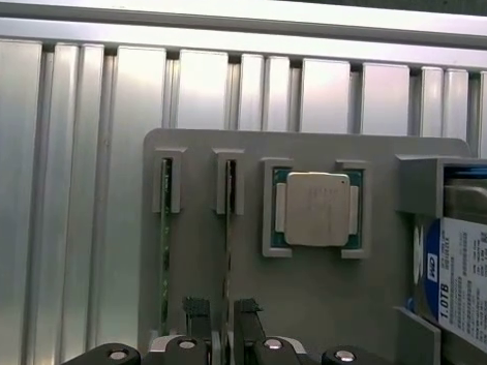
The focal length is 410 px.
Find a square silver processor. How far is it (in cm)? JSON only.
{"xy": [316, 195], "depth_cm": 23.9}
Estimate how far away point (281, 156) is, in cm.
25.3
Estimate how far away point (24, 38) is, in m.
0.260
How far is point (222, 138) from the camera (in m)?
0.253
